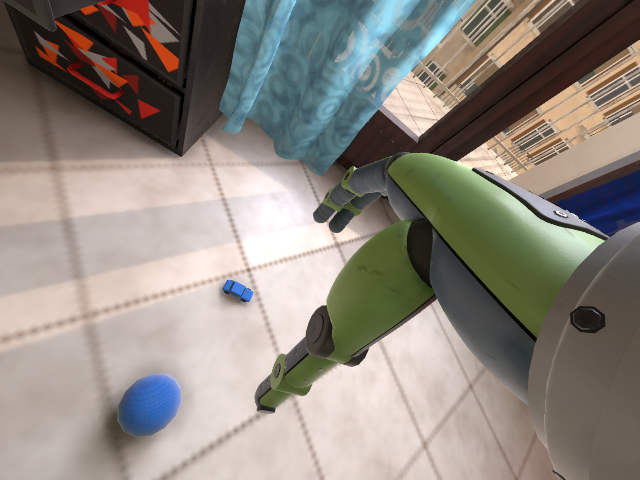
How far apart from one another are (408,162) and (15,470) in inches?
27.43

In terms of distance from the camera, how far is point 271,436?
1.926 feet

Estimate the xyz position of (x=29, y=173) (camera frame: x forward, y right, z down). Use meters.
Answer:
(0.544, -0.609, -0.139)

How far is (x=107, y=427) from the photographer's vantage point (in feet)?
1.52

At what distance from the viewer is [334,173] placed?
104.6 centimetres

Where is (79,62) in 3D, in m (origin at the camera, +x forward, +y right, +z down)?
(0.564, -0.524, -0.386)

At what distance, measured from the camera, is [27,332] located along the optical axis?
45.7 cm

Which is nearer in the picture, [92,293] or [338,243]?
[92,293]

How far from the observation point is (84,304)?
1.672ft

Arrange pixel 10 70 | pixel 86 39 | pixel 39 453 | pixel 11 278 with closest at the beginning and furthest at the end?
pixel 39 453
pixel 11 278
pixel 86 39
pixel 10 70

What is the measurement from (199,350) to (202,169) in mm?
488

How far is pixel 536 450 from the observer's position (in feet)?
3.40

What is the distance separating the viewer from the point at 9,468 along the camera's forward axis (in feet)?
1.30

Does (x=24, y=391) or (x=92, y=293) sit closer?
(x=24, y=391)

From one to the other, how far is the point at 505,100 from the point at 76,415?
3.928 ft

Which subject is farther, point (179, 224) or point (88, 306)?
point (179, 224)

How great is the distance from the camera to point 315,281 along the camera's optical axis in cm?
80.4

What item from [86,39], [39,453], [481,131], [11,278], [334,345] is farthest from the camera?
[481,131]

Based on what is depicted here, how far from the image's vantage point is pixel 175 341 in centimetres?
56.3

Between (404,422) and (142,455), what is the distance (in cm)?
66.9

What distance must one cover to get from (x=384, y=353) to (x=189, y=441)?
1.861 feet

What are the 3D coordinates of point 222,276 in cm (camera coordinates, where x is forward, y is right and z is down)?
(66.6, -25.0, 9.4)

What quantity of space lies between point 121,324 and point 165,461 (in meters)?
0.27
